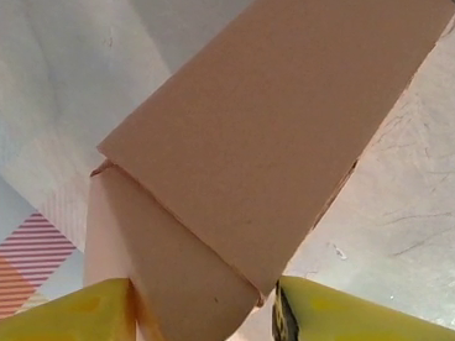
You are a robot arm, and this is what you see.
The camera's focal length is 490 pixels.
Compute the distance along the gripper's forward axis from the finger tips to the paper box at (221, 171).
~11 mm.
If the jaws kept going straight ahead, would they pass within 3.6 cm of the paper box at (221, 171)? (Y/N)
Y.
